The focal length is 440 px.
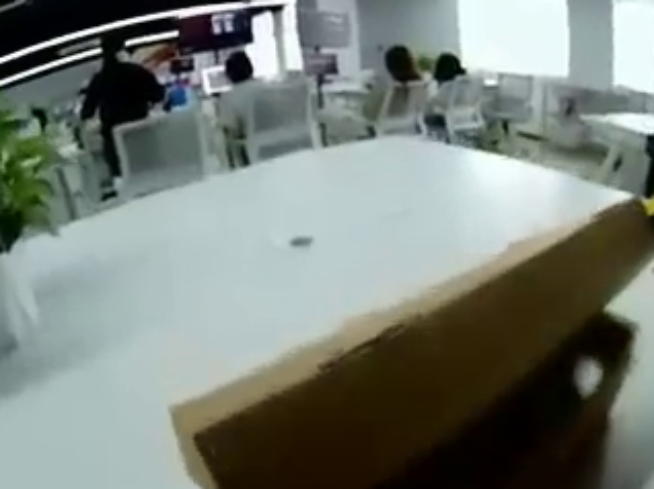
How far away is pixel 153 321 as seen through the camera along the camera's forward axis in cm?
49.9

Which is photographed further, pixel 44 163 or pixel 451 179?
pixel 451 179

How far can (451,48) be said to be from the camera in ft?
17.228

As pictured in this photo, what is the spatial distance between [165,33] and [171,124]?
16.791 feet

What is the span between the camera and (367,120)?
3.102 meters

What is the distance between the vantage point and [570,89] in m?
4.027

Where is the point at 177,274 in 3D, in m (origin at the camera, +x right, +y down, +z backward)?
(-0.219, 0.040, -0.613)

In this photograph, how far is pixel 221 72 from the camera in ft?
10.274

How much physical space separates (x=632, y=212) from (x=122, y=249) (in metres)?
0.769

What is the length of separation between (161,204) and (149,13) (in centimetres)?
614.1

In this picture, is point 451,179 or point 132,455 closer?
point 132,455

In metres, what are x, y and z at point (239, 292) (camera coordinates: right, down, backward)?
(-0.111, 0.061, -0.545)

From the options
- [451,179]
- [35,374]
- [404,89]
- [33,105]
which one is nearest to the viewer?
[35,374]

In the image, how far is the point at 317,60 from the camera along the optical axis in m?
3.605

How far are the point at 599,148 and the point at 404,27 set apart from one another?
3274 millimetres

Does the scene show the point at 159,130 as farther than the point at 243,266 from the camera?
Yes

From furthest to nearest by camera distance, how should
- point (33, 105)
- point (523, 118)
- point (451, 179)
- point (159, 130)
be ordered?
point (33, 105), point (523, 118), point (159, 130), point (451, 179)

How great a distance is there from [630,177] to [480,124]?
1805 mm

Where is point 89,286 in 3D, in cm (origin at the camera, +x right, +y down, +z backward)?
(-37.7, 5.6, -61.5)

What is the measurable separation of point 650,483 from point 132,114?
2888 millimetres

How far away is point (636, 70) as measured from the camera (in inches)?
136.81

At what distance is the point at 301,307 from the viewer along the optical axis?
0.498m

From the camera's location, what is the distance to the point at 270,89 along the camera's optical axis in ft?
8.458
